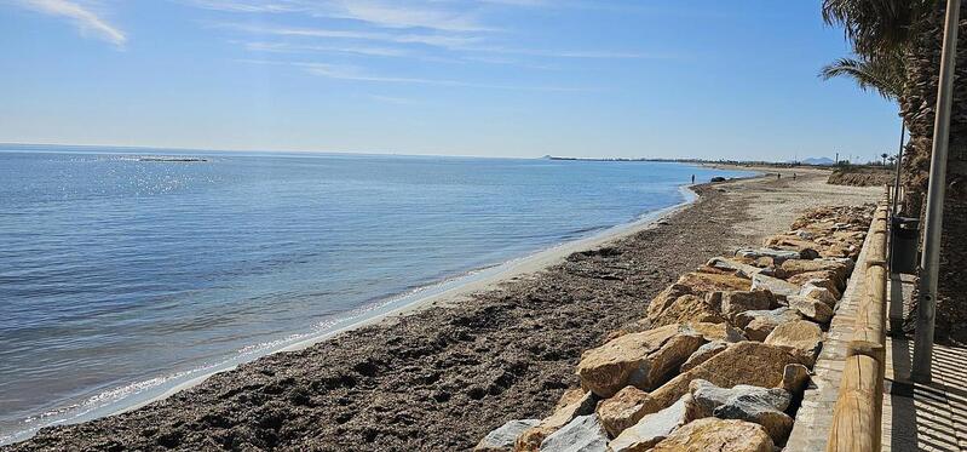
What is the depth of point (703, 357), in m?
5.398
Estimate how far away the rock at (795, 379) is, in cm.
467.2
